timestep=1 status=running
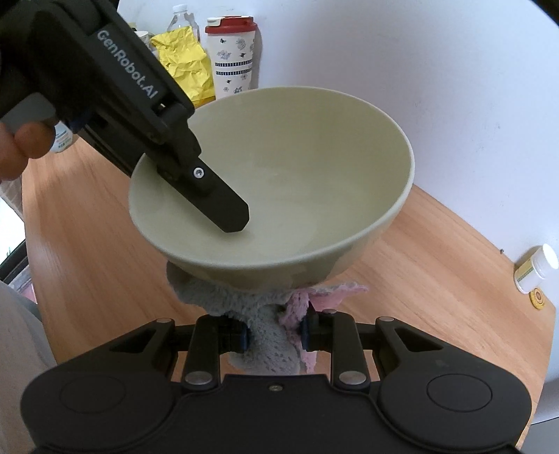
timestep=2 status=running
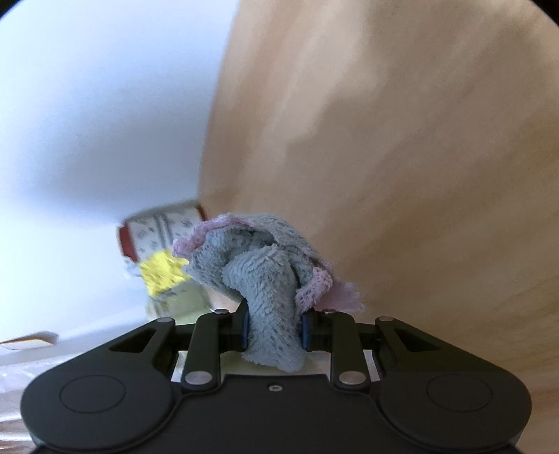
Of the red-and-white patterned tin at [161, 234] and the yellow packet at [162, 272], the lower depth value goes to the red-and-white patterned tin.
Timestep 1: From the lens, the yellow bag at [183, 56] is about 441 millimeters away.
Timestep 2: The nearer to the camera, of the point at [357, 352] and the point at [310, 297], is the point at [357, 352].
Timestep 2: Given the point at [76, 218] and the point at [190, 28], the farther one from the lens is the point at [76, 218].
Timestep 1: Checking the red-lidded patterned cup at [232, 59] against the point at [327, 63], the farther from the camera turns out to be the red-lidded patterned cup at [232, 59].
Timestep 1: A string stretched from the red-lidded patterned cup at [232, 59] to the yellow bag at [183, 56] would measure 129 millimeters.
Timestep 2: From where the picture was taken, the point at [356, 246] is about 152 millimeters away.
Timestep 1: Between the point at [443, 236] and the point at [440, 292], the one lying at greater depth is the point at [443, 236].
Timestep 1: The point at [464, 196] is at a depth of 310 millimeters.
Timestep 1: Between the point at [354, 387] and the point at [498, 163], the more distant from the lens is the point at [498, 163].
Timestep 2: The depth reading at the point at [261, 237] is 121 millimeters.
